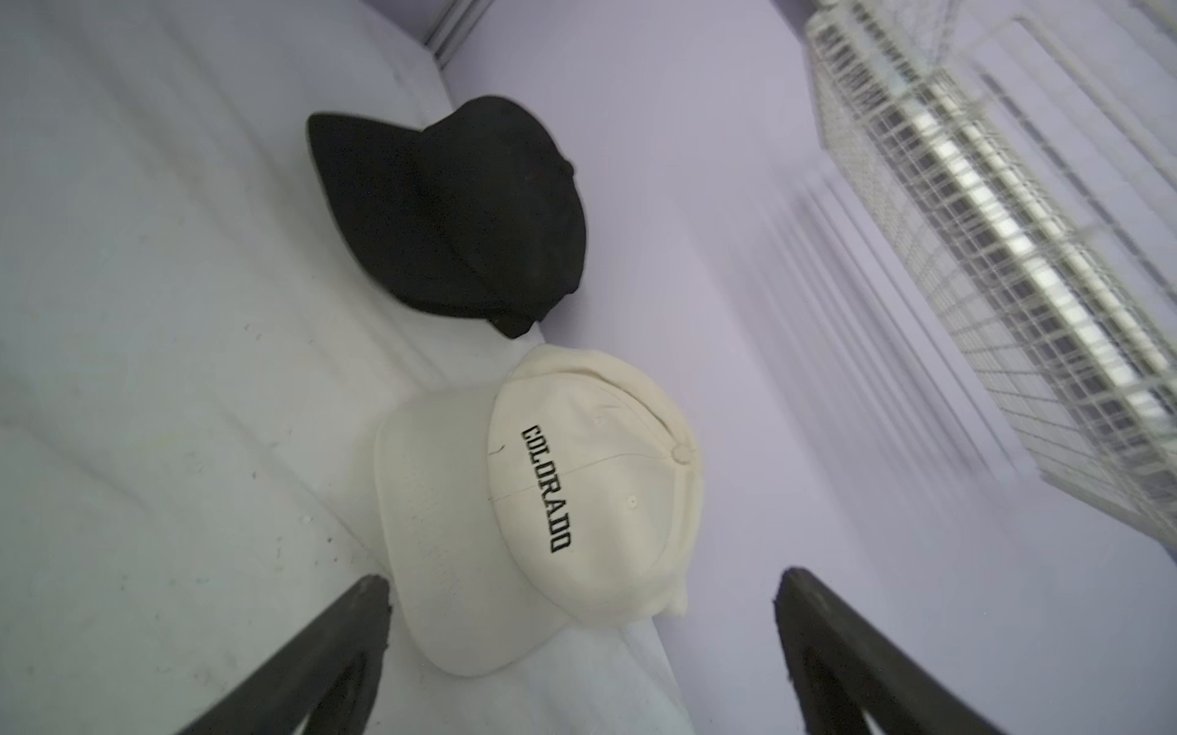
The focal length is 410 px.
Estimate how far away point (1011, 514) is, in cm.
29.2
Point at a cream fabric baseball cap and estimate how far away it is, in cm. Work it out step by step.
Location: (541, 476)
Edge pixels: (388, 548), (699, 452)
Span in pixels = sqrt((699 - 388)**2 + (548 - 452)**2) = 325 px
Physical span ~ 22.8 cm
Depth = focal length * physical span / span in pixels = 410 * 22.8 / 325 = 28.8 cm
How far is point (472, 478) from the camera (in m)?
0.288
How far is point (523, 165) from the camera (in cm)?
34.7
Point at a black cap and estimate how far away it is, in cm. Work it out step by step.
Location: (455, 200)
Edge pixels: (340, 232), (581, 209)
Span in pixels = sqrt((581 - 340)**2 + (232 - 209)**2) = 242 px
Physical span ~ 19.9 cm
Depth = focal length * physical span / span in pixels = 410 * 19.9 / 242 = 33.7 cm
